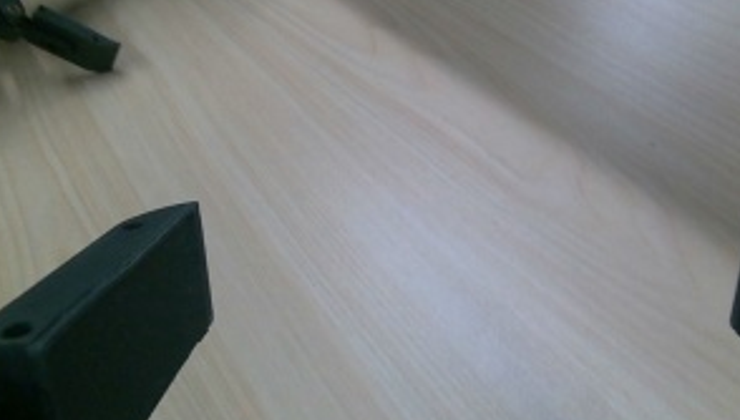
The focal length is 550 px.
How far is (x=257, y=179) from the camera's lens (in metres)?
0.25

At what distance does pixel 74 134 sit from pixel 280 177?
120mm

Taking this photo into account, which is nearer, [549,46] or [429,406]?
[429,406]

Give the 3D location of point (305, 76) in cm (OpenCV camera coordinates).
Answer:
(-3.2, -6.9, 28.5)

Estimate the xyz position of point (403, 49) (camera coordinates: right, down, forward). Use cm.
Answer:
(1.9, -8.5, 28.6)

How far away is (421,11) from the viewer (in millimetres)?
305

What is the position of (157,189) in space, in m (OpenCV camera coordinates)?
(-0.094, -0.009, 0.254)

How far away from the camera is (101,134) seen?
28.4 cm

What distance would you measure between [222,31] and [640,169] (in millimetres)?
243

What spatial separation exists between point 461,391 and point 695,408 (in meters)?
0.07

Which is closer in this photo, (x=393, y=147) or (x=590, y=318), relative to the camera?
(x=590, y=318)

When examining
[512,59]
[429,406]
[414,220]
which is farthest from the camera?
[512,59]

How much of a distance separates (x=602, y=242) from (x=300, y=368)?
0.12 m

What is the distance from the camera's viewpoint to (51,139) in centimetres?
28.9

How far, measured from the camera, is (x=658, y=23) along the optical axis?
0.862ft

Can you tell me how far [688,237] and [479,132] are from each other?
95 mm

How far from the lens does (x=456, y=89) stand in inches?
10.23

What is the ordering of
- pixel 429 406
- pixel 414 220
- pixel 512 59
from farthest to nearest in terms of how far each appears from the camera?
pixel 512 59
pixel 414 220
pixel 429 406

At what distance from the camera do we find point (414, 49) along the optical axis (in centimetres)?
28.5

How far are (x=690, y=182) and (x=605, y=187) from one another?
3.3cm

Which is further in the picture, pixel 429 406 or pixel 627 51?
pixel 627 51

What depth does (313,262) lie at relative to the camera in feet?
0.70

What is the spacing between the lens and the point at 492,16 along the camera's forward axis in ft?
0.95
